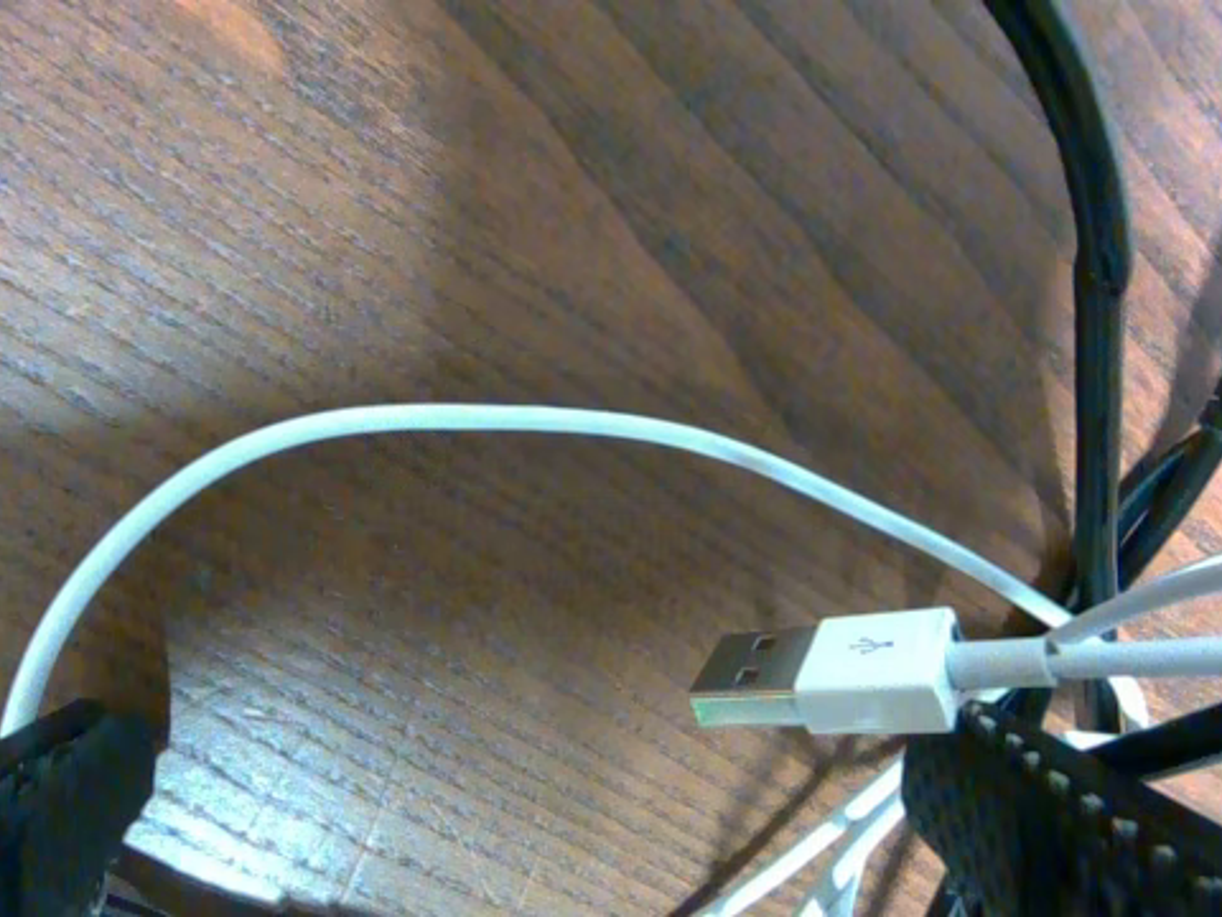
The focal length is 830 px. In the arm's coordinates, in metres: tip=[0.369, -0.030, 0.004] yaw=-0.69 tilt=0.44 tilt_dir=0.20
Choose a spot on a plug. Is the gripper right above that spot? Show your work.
Plug: pixel (841, 676)
Going straight down, the gripper lands at: (493, 699)
Gap right in the picture: about 0.036 m
Gap up in the picture: about 0.009 m
Picture right, in the arm's axes = (cos(yaw), sin(yaw)) = (cos(-0.69), sin(-0.69)) = (0.771, -0.637)
Picture up, in the arm's axes = (-sin(yaw), cos(yaw)) = (0.637, 0.771)
Move = gap right * picture right + gap up * picture up = 0.036 * (0.771, -0.637) + 0.009 * (0.637, 0.771) = (0.033, -0.016) m
Target = tip + move = (0.369, -0.030) + (0.033, -0.016) = (0.402, -0.046) m
Distance to move = sqrt(0.033^2 + (-0.016)^2) = 0.037 m
Lined up (within 0.02 m)? 0.037 >= 0.02, so no
